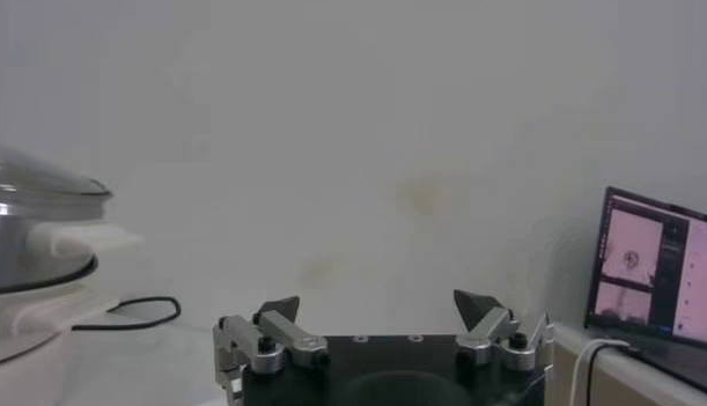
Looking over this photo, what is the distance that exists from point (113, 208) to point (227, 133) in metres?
0.229

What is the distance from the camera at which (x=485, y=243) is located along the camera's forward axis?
0.712 metres

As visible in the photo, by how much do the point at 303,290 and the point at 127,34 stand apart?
0.539 m

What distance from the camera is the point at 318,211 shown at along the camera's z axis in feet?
2.235

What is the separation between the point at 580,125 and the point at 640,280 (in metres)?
0.305

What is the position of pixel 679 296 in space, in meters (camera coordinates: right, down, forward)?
(0.580, 0.166, 0.654)

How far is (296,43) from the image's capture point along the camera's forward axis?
680 millimetres

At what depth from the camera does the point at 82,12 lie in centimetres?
65.9

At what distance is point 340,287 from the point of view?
0.684 m

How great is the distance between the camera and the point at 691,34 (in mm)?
759

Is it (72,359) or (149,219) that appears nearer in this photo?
(72,359)

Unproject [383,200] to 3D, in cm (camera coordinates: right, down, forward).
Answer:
(5.5, -0.4, 69.1)

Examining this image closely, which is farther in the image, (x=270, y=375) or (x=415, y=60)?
(x=415, y=60)

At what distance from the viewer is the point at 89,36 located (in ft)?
2.162

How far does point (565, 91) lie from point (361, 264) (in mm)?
513

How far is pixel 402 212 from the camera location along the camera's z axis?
69.5cm

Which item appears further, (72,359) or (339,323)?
(339,323)

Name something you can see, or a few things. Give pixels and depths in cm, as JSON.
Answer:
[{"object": "laptop", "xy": [665, 288], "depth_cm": 65.0}]
